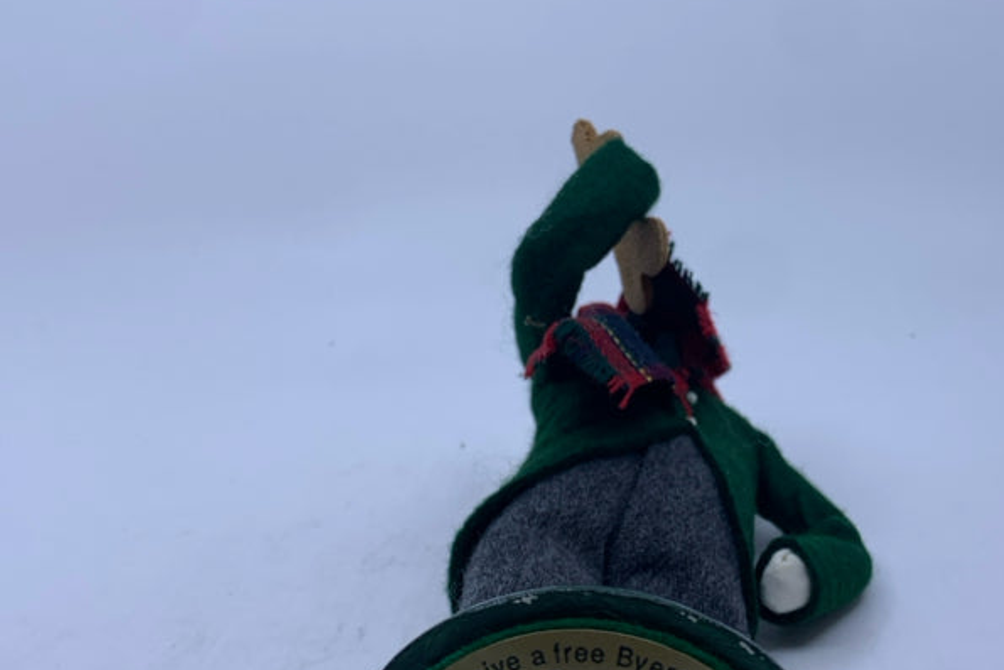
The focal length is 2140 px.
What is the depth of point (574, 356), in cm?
61.9
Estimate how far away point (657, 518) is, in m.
0.589
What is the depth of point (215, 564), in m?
0.647
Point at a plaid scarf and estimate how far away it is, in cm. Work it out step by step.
Position in the image: (642, 341)
Edges: (532, 351), (717, 336)
Apparent span = √((717 − 532)² + (351 − 336)²) = 186 px
Physical span ≈ 5.6 cm
Depth = focal length × physical span / apparent span = 2140 × 5.6 / 186 = 64.4 cm
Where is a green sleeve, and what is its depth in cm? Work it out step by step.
Position in the image: (577, 237)
Edges: (515, 340), (633, 152)
Apparent span = √((633 − 515)² + (340 − 152)²) = 222 px
Physical span ≈ 6.5 cm
Depth = focal length × physical span / apparent span = 2140 × 6.5 / 222 = 62.7 cm
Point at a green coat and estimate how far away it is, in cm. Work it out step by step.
Position in the image: (652, 410)
Edges: (527, 235), (817, 616)
Apparent span = √((817 − 527)² + (616 − 235)²) = 479 px
Physical span ≈ 14.0 cm
Depth = focal length × physical span / apparent span = 2140 × 14.0 / 479 = 62.5 cm
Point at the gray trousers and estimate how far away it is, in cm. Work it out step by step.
Position in the image: (616, 535)
Edges: (478, 542), (728, 529)
Apparent span = √((728 − 478)² + (542 − 529)²) = 250 px
Physical span ≈ 6.8 cm
Depth = focal length × physical span / apparent span = 2140 × 6.8 / 250 = 58.2 cm
